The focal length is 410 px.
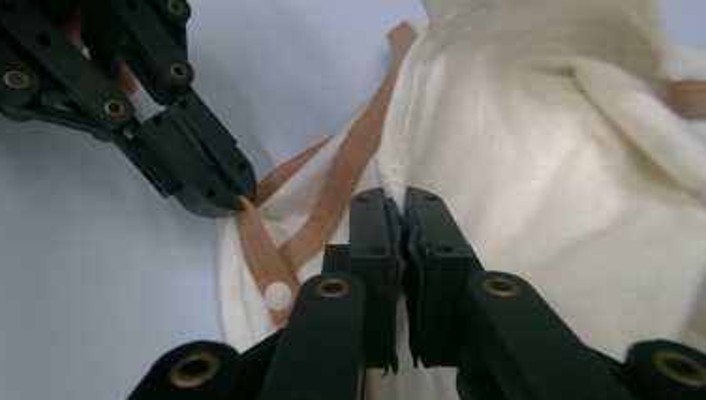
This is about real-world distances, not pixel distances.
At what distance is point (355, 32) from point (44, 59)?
139 mm

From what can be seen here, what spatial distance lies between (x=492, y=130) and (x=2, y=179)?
21.4 cm

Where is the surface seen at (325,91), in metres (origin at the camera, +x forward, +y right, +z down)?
(0.190, -0.013, -0.051)

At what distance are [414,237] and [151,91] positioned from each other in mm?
109

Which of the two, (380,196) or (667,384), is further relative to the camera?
(380,196)

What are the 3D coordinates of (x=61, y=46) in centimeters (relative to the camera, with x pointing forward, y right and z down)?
(11.5, -8.2, -4.4)

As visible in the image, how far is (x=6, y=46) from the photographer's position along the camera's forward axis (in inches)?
4.39

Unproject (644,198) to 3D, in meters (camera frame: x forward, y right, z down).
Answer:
(0.145, 0.106, -0.001)

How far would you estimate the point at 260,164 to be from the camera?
172mm

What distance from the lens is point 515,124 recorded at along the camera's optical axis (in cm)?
16.9

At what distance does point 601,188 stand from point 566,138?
0.087 ft

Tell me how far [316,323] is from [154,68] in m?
0.11

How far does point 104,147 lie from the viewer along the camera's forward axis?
186 mm

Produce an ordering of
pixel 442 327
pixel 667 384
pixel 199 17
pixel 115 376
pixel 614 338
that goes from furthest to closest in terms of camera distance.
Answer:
pixel 199 17 → pixel 115 376 → pixel 614 338 → pixel 442 327 → pixel 667 384

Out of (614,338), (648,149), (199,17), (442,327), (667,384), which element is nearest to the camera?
(667,384)

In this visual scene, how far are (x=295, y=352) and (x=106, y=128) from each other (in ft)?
0.33

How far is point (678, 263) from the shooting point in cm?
12.1

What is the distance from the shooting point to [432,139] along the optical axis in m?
0.16

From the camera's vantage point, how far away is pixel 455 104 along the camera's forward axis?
0.545 feet

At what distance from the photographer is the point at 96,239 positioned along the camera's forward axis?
6.34 inches

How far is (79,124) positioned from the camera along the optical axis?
0.402 ft

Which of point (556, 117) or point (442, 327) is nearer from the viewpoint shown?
point (442, 327)

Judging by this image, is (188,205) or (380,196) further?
(188,205)
